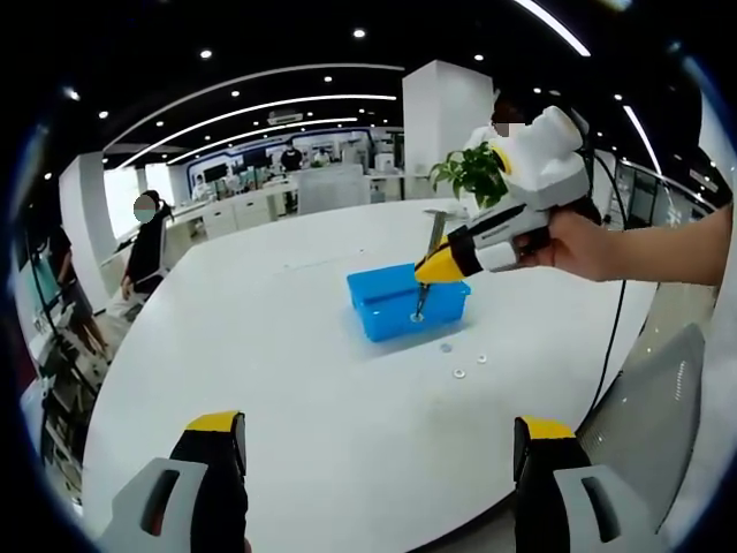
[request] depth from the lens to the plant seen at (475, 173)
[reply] around 25.4 inches
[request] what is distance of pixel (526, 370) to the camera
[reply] around 11.0 inches
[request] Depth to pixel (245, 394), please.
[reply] around 10.4 inches
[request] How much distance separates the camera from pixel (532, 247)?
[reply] around 7.1 inches
